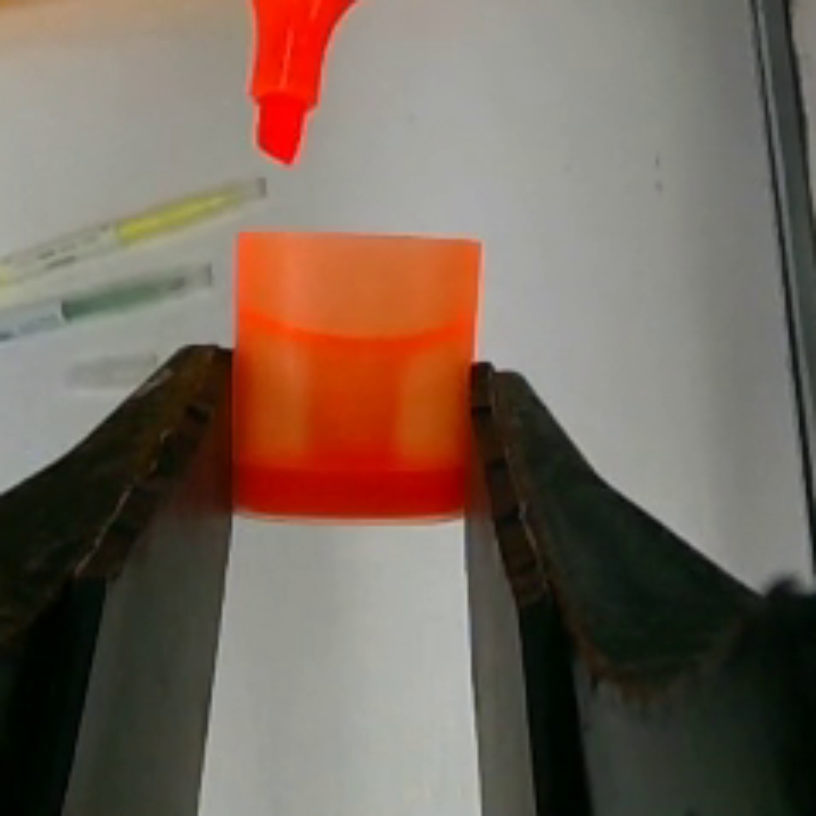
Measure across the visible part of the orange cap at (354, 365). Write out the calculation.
Physical size ≈ 2.9 cm
Opposite edges: (348, 516), (360, 237)
Size in pixels = √((360 - 348)² + (516 - 237)²) = 279 px
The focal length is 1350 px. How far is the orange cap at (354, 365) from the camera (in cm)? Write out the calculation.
Distance from the camera = focal length · physical size / size in pixels = 1350 · 2.9 / 279 = 14.0 cm
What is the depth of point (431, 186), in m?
0.440
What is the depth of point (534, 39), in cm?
43.9
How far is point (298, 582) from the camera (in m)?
0.428
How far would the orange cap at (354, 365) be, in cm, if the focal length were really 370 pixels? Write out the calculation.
Distance from the camera = focal length · physical size / size in pixels = 370 · 2.9 / 279 = 3.8 cm
